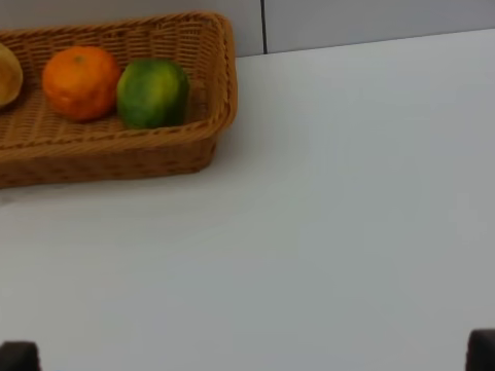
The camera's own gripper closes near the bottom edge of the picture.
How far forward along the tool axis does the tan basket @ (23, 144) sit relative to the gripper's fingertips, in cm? approx. 38.6 centimeters
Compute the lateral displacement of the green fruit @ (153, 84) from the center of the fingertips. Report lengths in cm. left by 7.1 centimeters
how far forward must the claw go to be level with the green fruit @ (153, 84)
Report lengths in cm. approx. 44.1 centimeters
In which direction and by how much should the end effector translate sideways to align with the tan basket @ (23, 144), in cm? left by 17.2 centimeters
